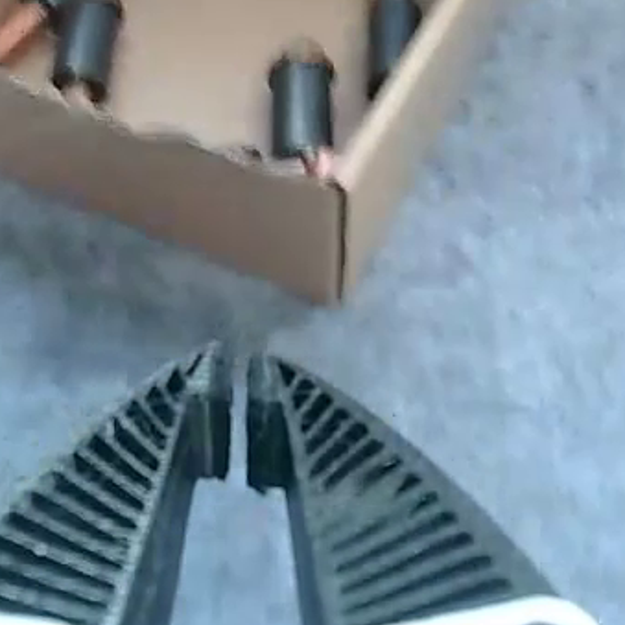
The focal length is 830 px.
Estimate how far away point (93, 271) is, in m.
0.222
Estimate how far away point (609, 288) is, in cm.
21.4
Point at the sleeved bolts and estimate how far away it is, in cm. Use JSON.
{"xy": [297, 104], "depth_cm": 23.3}
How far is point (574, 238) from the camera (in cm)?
22.4
